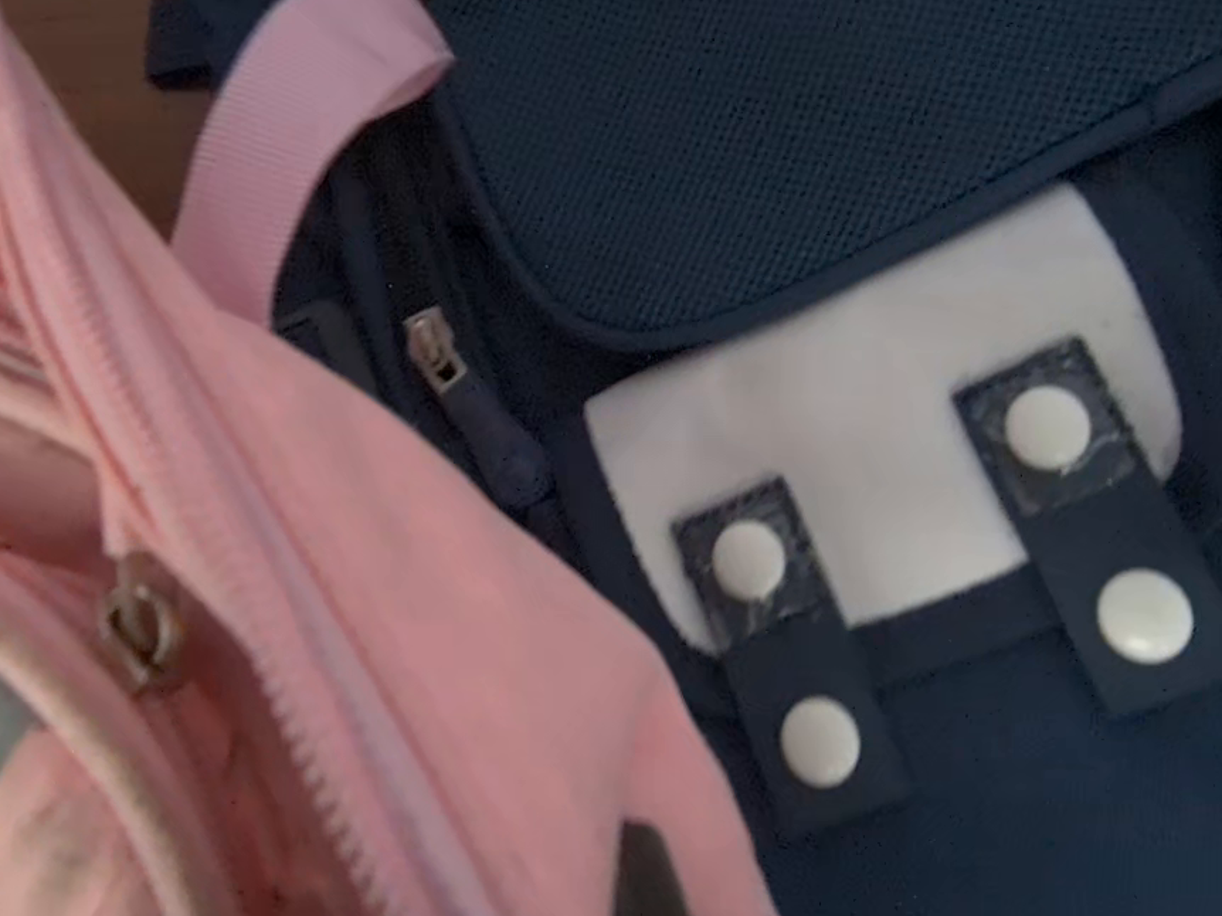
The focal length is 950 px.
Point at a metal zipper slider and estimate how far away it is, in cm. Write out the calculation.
Location: (503, 448)
Opposite edges: (422, 310), (534, 504)
Size in the image = √((534 − 422)² + (504 − 310)²) = 224 px
Physical size ≈ 4.9 cm
Distance from the camera = focal length × physical size / size in the image = 950 × 4.9 / 224 = 20.8 cm
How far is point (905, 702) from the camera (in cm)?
18.0
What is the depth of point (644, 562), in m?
0.197
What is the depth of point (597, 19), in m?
0.227
